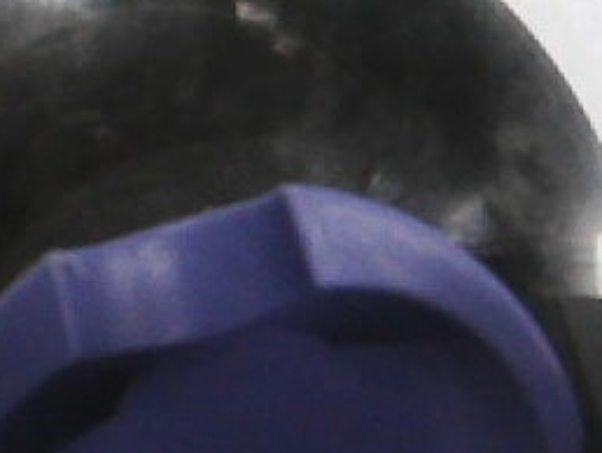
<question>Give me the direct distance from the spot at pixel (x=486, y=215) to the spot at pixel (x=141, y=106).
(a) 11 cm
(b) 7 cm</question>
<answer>b</answer>
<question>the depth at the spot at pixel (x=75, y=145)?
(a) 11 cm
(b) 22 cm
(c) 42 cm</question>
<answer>b</answer>
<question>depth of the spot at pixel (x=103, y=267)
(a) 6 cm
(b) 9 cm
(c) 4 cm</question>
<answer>b</answer>
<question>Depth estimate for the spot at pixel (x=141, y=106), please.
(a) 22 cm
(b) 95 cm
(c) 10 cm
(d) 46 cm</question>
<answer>a</answer>
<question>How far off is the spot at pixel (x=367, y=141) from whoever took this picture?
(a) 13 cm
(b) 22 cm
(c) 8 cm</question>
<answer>b</answer>
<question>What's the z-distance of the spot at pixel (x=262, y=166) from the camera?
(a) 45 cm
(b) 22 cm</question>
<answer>b</answer>
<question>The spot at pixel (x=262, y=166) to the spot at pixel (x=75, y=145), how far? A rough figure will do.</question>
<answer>4 cm</answer>
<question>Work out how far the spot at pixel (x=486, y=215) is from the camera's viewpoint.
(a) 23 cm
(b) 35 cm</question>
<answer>a</answer>
